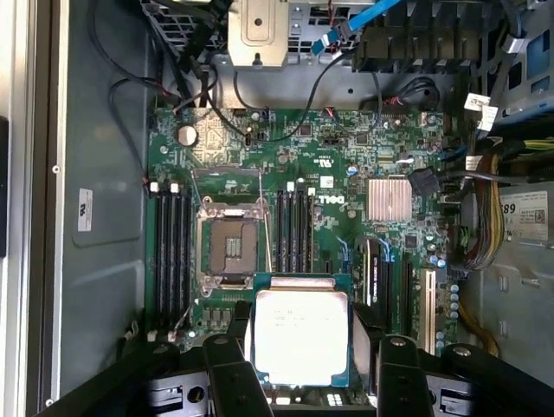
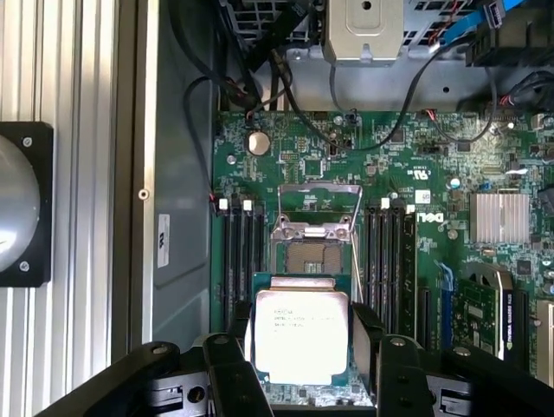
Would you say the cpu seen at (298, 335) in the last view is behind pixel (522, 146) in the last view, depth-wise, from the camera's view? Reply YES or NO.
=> NO
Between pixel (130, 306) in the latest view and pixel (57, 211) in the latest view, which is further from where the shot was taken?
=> pixel (57, 211) in the latest view
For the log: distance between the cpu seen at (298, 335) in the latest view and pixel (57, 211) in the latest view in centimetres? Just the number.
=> 30.6
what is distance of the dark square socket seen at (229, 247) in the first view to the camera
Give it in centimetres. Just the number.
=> 35.3
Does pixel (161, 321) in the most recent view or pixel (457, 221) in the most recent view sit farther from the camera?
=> pixel (457, 221) in the most recent view
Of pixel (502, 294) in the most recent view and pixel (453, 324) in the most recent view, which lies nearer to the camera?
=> pixel (502, 294) in the most recent view
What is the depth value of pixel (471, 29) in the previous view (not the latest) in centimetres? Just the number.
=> 28.2
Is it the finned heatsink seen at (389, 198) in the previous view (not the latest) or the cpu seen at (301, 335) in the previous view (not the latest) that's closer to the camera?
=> cpu
